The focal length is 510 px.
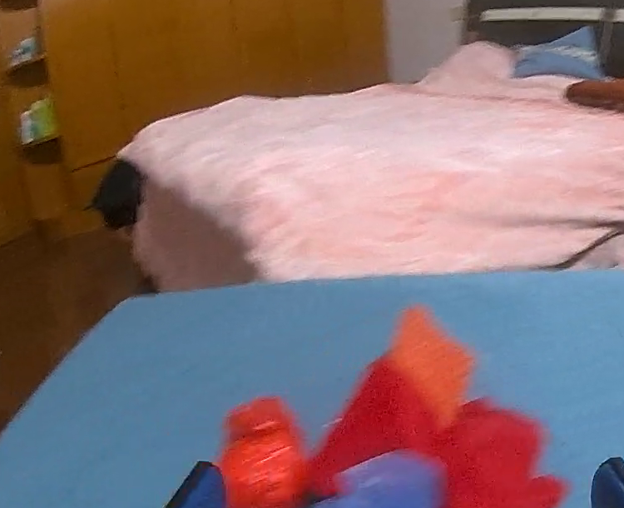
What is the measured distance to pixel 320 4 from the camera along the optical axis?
3197mm

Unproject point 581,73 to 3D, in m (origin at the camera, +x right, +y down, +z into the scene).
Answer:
(1.124, -0.831, 1.913)

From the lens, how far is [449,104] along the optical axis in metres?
1.590

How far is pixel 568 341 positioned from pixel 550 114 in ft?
3.643

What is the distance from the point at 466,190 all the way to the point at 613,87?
1.092 metres

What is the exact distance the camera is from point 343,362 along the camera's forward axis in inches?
15.20

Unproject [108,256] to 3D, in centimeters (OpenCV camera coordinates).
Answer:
(-101.8, -1.5, 240.8)

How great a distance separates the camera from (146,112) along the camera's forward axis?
2.887m

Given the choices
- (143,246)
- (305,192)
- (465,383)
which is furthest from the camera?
(143,246)

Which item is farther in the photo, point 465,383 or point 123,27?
point 123,27

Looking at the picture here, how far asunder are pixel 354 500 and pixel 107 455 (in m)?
0.225

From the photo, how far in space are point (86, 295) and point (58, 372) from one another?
172.7 cm

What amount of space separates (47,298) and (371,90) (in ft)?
5.494

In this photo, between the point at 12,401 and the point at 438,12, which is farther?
the point at 438,12

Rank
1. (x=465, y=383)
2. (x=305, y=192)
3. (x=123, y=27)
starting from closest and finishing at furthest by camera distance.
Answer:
1. (x=465, y=383)
2. (x=305, y=192)
3. (x=123, y=27)

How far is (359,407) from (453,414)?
81mm

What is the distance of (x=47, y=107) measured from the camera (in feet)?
8.791

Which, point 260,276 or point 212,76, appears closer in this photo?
point 260,276

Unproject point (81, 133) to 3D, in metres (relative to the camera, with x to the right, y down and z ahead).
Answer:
(-1.365, -0.727, 2.732)

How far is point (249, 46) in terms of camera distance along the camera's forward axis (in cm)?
306.4

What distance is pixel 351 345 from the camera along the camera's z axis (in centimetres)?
40.9

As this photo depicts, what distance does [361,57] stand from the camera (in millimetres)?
3462

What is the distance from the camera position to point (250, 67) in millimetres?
3112
